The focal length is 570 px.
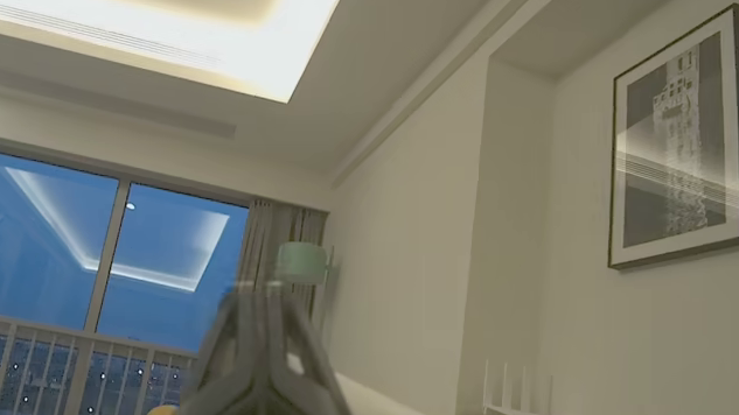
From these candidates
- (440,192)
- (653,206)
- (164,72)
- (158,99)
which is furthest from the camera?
(158,99)

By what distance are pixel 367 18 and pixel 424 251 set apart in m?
1.031

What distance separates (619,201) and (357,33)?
1346 millimetres

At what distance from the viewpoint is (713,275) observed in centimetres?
149.0

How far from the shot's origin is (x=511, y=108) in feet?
7.269

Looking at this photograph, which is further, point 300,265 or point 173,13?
point 300,265

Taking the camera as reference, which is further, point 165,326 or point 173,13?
point 165,326

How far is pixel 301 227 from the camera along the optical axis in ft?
11.922

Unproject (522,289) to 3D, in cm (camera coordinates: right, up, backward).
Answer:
(48.0, -26.7, -198.2)

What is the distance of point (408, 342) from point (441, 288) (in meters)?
0.313

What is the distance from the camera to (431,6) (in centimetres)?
244.0

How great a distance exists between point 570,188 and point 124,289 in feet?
8.151

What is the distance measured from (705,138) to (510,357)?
803 millimetres

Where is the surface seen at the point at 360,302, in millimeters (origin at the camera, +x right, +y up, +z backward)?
(-57, -491, -3004)

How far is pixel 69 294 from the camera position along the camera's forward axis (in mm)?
3109

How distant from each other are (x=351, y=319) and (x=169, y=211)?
136.5 centimetres

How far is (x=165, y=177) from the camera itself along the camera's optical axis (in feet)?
11.076

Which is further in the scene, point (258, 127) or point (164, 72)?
point (258, 127)

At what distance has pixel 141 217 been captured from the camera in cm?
341.1

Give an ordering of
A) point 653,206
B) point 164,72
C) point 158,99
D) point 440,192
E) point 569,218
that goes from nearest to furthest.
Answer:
point 653,206, point 569,218, point 440,192, point 164,72, point 158,99

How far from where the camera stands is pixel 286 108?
10.505 ft

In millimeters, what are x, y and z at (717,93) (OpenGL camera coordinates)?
(859, 286, -1611)

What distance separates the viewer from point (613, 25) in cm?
202.5
